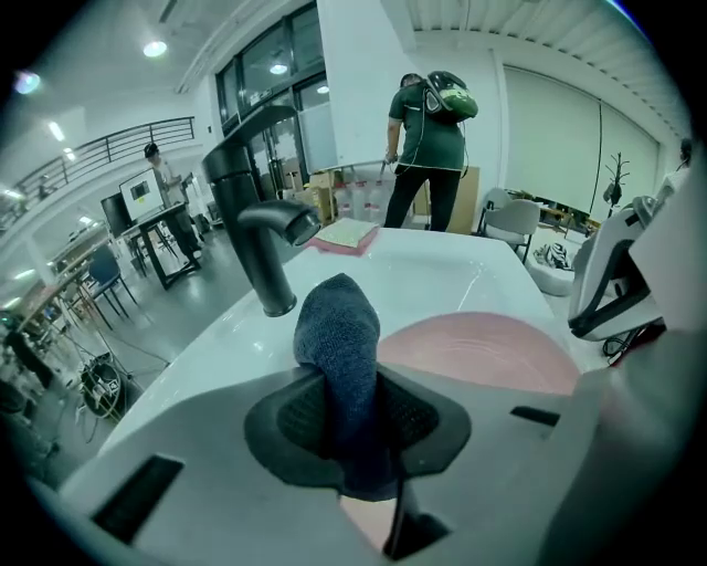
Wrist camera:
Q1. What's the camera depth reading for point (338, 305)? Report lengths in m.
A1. 0.103

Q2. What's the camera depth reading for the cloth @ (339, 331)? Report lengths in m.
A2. 0.092

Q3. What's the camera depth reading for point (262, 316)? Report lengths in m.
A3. 0.193

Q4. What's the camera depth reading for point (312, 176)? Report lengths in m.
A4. 2.295

